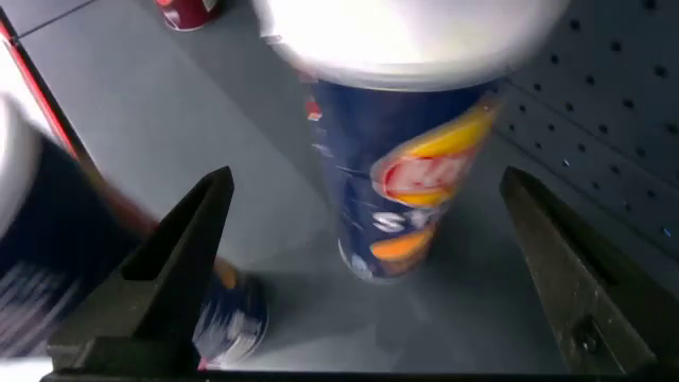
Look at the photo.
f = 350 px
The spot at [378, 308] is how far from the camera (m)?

About 0.230 metres.

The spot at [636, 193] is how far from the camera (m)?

About 0.226 metres.

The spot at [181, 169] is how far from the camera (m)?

About 0.301 metres.

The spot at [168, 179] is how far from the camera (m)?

About 0.296 metres.

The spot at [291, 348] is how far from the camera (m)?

About 0.222 metres.

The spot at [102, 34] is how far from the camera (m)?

About 0.406 metres.

